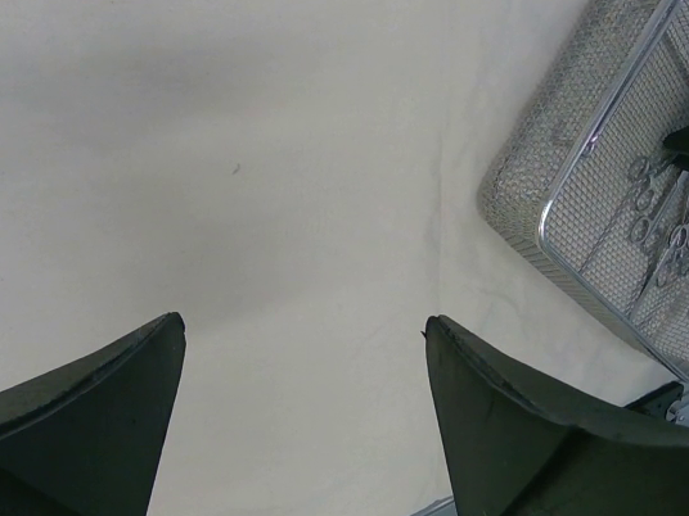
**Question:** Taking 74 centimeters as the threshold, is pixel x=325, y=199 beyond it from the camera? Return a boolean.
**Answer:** false

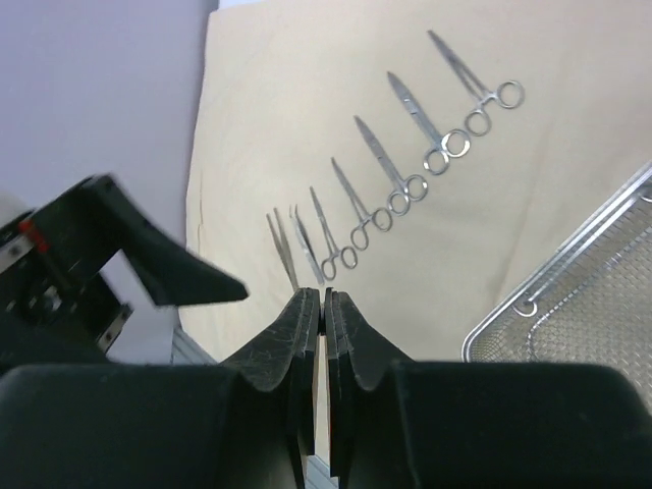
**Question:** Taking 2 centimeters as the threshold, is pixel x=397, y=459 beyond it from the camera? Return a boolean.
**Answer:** true

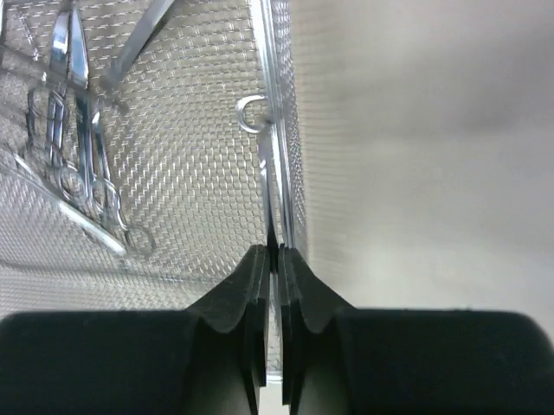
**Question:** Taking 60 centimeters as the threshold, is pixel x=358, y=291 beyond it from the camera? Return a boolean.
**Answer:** false

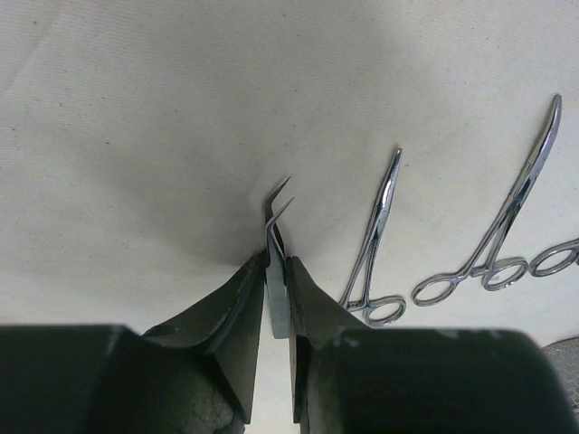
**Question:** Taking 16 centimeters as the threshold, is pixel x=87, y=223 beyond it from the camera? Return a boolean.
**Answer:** false

